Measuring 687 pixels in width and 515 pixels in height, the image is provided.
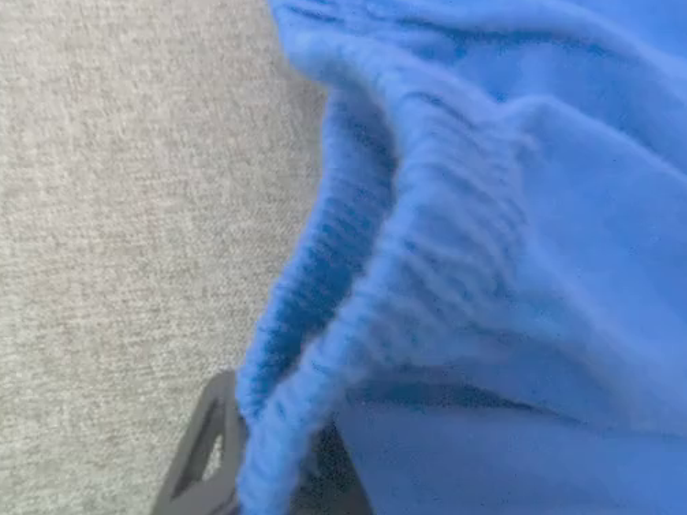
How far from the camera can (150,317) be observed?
0.144 meters

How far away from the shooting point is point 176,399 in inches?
5.43

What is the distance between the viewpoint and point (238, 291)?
0.152 metres

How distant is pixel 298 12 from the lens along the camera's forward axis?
0.378ft

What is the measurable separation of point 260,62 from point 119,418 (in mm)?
102

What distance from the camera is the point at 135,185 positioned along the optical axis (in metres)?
0.157

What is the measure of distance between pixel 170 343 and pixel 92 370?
0.057 feet

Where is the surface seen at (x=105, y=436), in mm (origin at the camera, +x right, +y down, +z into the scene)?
(-49, 37, 131)

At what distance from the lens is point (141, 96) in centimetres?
16.9

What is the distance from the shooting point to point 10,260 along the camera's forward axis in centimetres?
14.0

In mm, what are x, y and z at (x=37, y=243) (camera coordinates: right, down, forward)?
(-68, -3, 144)

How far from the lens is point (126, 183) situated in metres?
0.157

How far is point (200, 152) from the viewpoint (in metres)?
0.166

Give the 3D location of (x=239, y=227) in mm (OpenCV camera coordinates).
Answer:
(-25, -7, 159)
